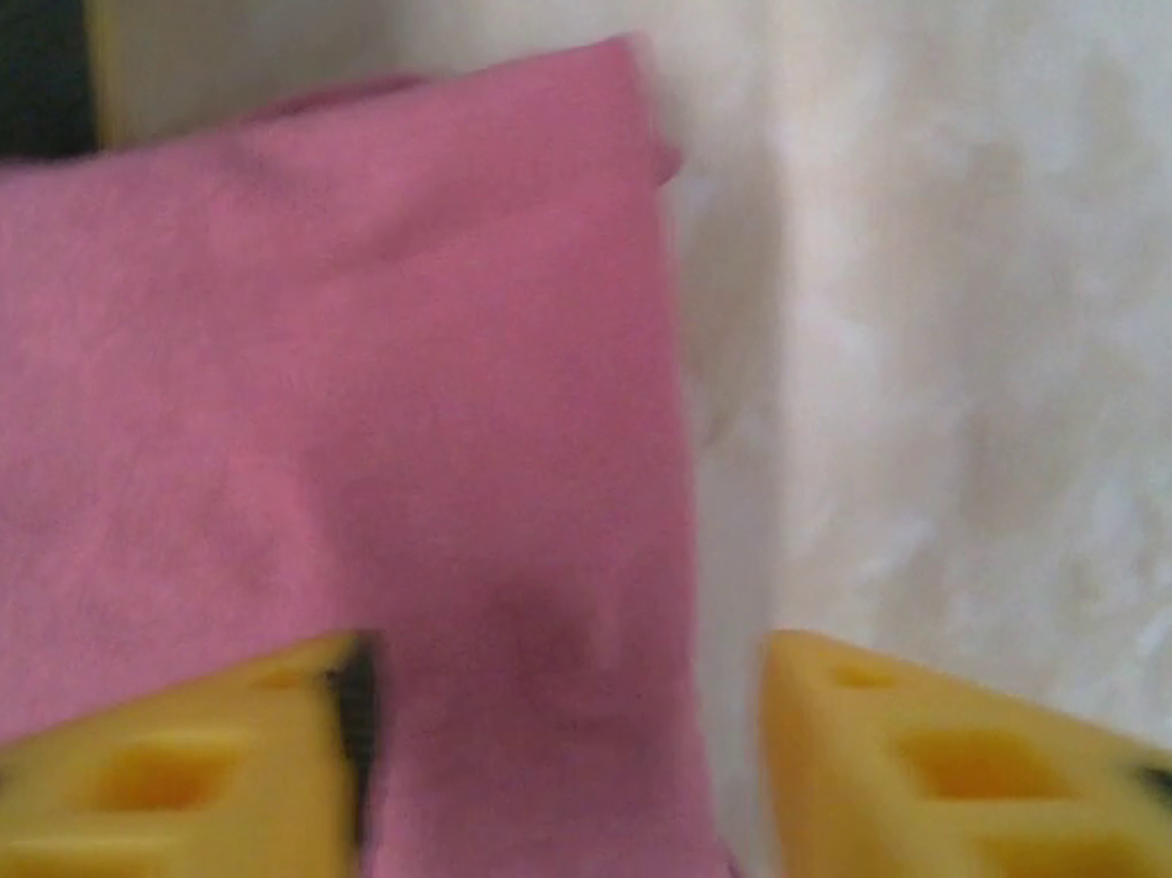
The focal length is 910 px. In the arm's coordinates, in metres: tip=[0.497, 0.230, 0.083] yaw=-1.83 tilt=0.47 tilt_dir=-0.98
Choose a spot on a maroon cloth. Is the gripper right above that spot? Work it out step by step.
Maroon cloth: at (318, 366)
Going straight down, the gripper lands at: (454, 522)
Gap right in the picture ≈ -0.020 m
Gap up in the picture ≈ 0.026 m
Picture right, in the arm's axes = (cos(yaw), sin(yaw)) = (cos(-1.83), sin(-1.83)) = (-0.256, -0.967)
Picture up, in the arm's axes = (-sin(yaw), cos(yaw)) = (0.967, -0.256)
Move = gap right × picture right + gap up × picture up = -0.020 × (-0.256, -0.967) + 0.026 × (0.967, -0.256) = (0.030, 0.013) m
Goal = tip + move = (0.497, 0.230) + (0.030, 0.013) = (0.527, 0.243) m
Distance to move = √(0.030² + 0.013²) = 0.033 m
Lined up (within 0.02 m)? 0.033 ≥ 0.02, so no
